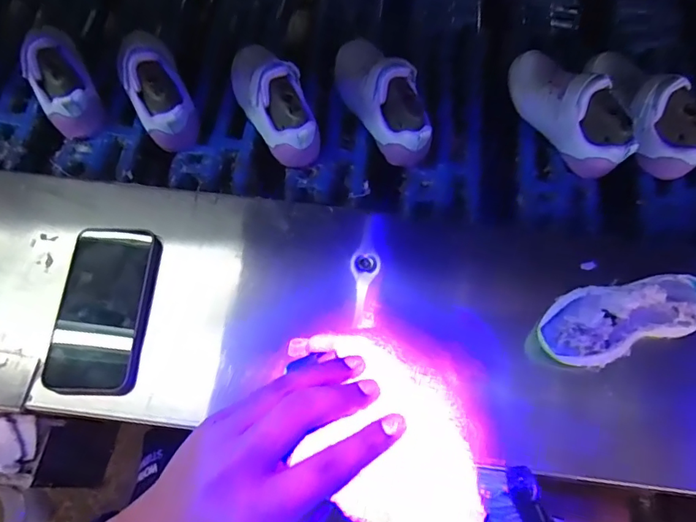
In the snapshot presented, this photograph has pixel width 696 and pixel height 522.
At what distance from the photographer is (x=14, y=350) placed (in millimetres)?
462

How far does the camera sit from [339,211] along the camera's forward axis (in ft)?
1.720

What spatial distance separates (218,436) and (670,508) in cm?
61.5

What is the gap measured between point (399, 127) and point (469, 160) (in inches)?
4.05

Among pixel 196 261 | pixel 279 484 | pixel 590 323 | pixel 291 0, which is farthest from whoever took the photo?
pixel 291 0

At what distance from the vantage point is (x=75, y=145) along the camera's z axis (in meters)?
0.600

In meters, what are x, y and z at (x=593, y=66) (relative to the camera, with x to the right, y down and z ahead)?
(0.317, -0.250, 0.617)

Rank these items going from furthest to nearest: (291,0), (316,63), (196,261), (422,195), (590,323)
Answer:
(291,0) → (316,63) → (422,195) → (196,261) → (590,323)

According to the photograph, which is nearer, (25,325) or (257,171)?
(25,325)

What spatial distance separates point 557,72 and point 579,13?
20.1 cm

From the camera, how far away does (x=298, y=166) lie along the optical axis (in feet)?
1.912

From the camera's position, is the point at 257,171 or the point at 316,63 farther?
the point at 316,63

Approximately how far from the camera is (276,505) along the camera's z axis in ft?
0.738

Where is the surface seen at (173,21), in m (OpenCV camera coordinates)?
(-0.254, -0.348, 0.697)

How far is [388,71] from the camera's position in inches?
21.35

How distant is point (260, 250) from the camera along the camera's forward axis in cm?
50.6

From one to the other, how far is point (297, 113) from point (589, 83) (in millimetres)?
329

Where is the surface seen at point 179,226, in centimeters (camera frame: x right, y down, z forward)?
(-17.9, -3.6, 51.1)

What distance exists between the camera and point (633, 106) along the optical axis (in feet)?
1.844

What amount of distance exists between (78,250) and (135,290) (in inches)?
2.97

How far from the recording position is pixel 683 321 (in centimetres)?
45.7

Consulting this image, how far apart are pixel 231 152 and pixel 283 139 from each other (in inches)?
3.73

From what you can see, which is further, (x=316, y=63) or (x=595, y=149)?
(x=316, y=63)
